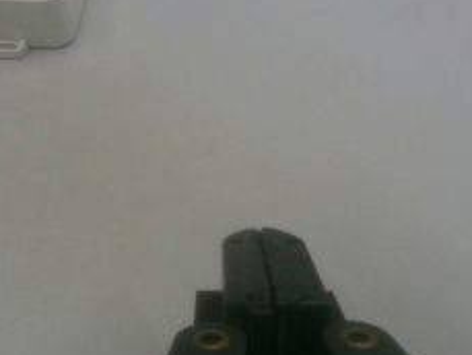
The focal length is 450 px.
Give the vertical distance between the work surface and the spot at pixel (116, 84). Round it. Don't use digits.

zero centimetres

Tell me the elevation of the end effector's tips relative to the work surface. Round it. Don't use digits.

six centimetres

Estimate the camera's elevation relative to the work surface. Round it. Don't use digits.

sixteen centimetres

